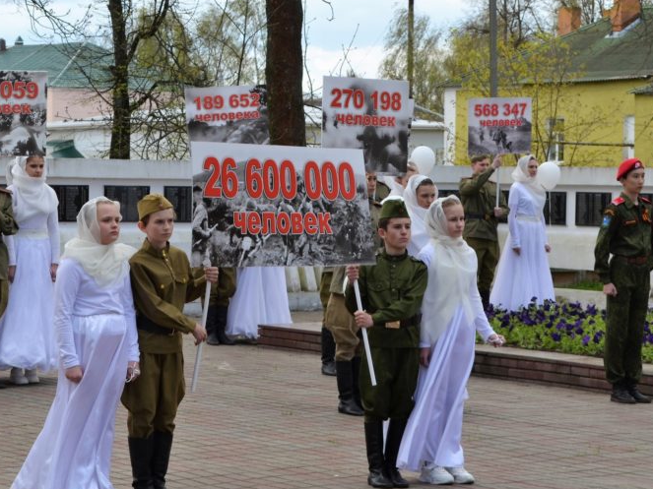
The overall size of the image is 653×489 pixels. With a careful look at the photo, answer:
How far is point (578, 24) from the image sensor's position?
78.1 metres

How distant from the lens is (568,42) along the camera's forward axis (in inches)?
2726

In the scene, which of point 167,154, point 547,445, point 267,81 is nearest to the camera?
point 547,445

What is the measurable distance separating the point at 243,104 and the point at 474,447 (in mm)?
8656

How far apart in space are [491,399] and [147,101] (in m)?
19.6

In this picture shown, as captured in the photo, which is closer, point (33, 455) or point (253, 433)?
point (33, 455)

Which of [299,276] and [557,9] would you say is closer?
[299,276]

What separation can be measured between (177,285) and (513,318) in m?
8.58

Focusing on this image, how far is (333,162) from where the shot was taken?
34.4 ft

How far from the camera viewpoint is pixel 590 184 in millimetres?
26954

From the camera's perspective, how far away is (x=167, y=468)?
10.0m

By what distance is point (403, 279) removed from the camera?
9910mm

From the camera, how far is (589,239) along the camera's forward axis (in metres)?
26.6

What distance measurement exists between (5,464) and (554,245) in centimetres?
1781

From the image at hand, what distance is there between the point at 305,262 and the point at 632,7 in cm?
5869

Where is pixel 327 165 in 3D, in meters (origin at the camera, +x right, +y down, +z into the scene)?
(0.01, -0.49, 10.46)

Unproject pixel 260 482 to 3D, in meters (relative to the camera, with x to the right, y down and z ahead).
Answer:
(-0.39, 1.41, 9.85)

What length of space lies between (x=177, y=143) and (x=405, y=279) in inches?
862

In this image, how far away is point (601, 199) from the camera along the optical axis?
1058 inches

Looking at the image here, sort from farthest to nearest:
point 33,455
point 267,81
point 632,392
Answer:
point 267,81 > point 632,392 > point 33,455

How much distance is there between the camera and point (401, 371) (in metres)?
9.88

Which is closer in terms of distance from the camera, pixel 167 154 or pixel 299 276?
pixel 299 276

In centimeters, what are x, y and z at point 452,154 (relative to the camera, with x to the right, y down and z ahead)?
(455, -323, 6020)
